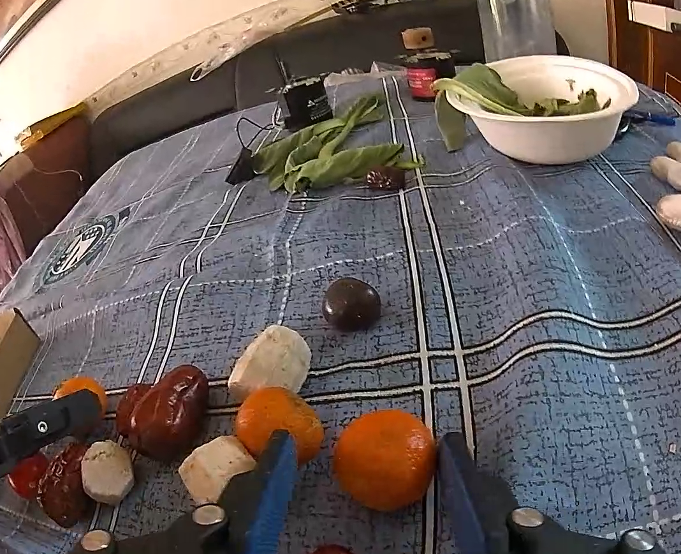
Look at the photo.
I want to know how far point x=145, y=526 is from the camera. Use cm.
12.7 cm
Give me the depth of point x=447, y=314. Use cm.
17.1 cm
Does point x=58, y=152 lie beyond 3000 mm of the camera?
No
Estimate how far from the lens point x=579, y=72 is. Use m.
0.260 m
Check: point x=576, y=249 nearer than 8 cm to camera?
No
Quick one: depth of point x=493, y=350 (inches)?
5.9 in
